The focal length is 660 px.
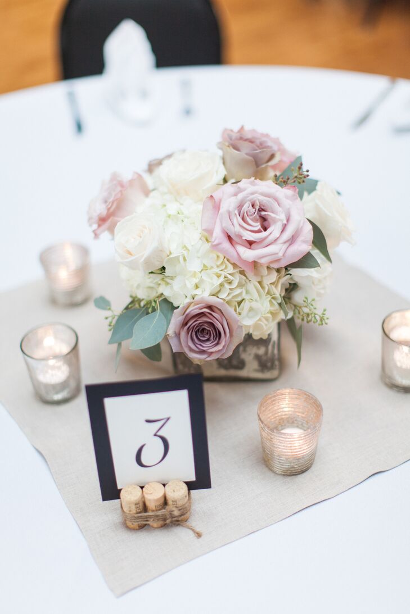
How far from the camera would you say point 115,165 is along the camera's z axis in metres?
1.60

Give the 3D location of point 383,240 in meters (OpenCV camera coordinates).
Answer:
(0.37, -0.14, 1.37)

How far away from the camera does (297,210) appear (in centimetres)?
86

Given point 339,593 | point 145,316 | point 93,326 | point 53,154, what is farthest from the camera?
point 53,154

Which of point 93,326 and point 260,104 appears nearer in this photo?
point 93,326

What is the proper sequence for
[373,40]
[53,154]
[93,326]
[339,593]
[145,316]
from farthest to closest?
[373,40] → [53,154] → [93,326] → [145,316] → [339,593]

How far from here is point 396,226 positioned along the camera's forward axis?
140 centimetres

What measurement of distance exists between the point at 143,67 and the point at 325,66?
2454mm

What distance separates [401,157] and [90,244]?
76 centimetres

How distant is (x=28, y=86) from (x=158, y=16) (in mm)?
2048

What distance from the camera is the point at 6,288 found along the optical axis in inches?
51.5

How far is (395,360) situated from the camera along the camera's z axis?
3.26ft

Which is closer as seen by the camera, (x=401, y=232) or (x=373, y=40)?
(x=401, y=232)

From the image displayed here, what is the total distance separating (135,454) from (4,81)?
3.46 metres

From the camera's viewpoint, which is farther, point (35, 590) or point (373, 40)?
point (373, 40)

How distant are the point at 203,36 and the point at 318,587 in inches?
65.3

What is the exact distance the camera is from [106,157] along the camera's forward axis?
1626 mm

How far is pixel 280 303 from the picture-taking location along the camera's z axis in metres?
0.92

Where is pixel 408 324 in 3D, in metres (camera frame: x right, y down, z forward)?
(0.32, 0.03, 1.05)

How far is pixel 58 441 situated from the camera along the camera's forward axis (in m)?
0.96

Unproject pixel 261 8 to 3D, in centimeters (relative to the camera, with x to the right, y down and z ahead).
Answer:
(37, -196, 434)

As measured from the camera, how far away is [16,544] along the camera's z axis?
82 cm

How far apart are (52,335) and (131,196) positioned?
0.85ft
